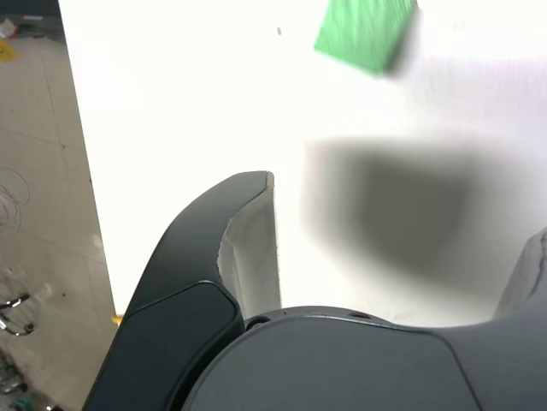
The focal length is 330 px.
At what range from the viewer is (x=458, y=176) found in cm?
21.6

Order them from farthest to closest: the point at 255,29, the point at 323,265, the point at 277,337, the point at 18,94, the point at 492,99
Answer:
the point at 18,94, the point at 323,265, the point at 255,29, the point at 492,99, the point at 277,337

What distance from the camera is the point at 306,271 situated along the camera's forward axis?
296 mm

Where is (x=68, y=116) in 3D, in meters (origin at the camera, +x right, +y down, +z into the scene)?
(-0.837, -0.369, 1.369)

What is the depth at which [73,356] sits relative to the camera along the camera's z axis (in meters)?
2.262

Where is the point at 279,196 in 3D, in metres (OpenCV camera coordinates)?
(0.007, -0.008, 0.274)

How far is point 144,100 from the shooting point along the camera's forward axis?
285 mm

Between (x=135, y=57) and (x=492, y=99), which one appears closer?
(x=492, y=99)

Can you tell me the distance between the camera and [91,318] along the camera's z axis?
197.0cm

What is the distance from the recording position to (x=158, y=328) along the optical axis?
66 millimetres

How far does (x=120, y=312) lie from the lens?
0.443 metres

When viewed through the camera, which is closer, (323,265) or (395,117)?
(395,117)

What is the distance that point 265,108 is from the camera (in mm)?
247

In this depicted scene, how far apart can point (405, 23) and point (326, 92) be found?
7.2cm

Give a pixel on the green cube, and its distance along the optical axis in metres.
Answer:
[366, 32], 0.167 metres

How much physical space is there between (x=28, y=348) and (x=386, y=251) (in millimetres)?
3142

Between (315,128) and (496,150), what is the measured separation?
0.373ft

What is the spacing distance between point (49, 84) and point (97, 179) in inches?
51.30
